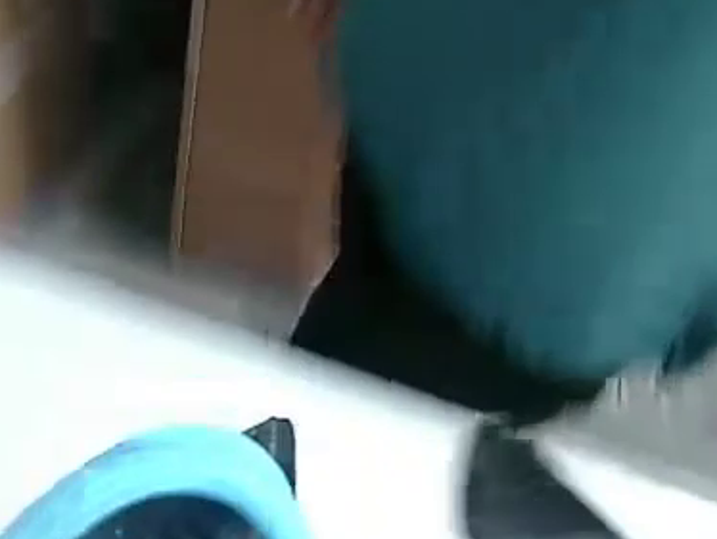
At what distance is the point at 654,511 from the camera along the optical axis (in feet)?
1.316

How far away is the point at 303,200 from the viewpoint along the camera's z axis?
1.348 metres

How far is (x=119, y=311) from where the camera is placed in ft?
1.391

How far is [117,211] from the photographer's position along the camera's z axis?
1.620 meters

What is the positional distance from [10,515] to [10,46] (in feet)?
4.019

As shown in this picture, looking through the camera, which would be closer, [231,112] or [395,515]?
[395,515]

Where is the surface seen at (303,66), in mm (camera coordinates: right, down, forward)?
(-74, -273, 1180)

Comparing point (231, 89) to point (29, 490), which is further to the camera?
point (231, 89)

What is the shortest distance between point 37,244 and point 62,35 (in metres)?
0.376

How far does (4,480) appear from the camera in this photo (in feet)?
1.126

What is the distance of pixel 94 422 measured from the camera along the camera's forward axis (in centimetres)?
37.2

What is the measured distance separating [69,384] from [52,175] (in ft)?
4.488

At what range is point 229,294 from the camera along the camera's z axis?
4.965 feet

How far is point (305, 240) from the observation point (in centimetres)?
141.0

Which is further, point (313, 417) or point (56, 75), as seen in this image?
point (56, 75)

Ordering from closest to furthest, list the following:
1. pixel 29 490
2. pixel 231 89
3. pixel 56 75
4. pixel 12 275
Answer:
pixel 29 490 → pixel 12 275 → pixel 231 89 → pixel 56 75

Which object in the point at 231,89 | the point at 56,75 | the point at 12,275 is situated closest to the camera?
the point at 12,275

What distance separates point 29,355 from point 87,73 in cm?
144.0

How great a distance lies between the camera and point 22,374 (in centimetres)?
38.3

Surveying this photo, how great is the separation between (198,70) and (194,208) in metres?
0.258

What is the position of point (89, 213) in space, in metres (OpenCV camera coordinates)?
(-0.499, -0.103, 1.604)

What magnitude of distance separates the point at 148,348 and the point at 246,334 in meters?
1.049

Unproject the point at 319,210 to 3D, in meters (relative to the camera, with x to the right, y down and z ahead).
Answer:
(-0.062, -0.093, 1.358)
